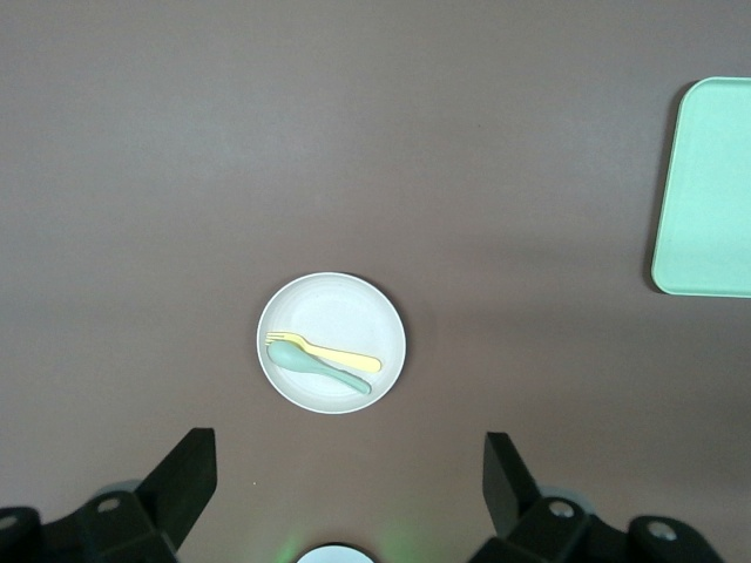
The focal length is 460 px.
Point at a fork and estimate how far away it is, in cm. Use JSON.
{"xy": [364, 363], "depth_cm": 63.1}
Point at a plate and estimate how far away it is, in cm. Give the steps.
Position in the image: (332, 307)
Edges: (278, 291), (383, 395)
Size in pixels = √((383 - 278)² + (395 - 291)²) = 148 px
Physical size ≈ 20.2 cm
Distance = focal length × physical size / size in pixels = 460 × 20.2 / 148 = 62.8 cm
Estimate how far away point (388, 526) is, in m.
0.693
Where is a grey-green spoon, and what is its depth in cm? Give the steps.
Position in the image: (285, 354)
Edges: (268, 347), (371, 389)
Size in pixels = √((371 - 268)² + (389 - 347)²) = 111 px
Physical size ≈ 15.3 cm
Distance = focal length × physical size / size in pixels = 460 × 15.3 / 111 = 63.4 cm
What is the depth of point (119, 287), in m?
0.623
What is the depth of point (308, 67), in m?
0.554
